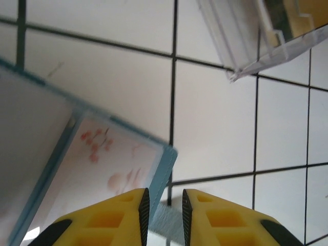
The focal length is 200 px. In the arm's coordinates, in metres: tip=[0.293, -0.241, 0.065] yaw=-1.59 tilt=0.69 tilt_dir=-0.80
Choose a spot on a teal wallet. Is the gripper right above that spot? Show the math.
Teal wallet: pixel (115, 172)
Spot straight below the gripper: (131, 177)
Offset right in the picture ≈ -0.010 m
Offset up in the picture ≈ 0.005 m
Picture right, in the arm's axes = (cos(yaw), sin(yaw)) = (cos(-1.59), sin(-1.59)) = (-0.019, -1.000)
Picture up, in the arm's axes = (-sin(yaw), cos(yaw)) = (1.000, -0.019)
Move = offset right × picture right + offset up × picture up = -0.010 × (-0.019, -1.000) + 0.005 × (1.000, -0.019) = (0.005, 0.010) m
Goal = tip + move = (0.293, -0.241) + (0.005, 0.010) = (0.298, -0.231) m
Length of the move = √(0.005² + 0.010²) = 0.011 m
Lined up (within 0.02 m)? 0.011 < 0.02, so yes
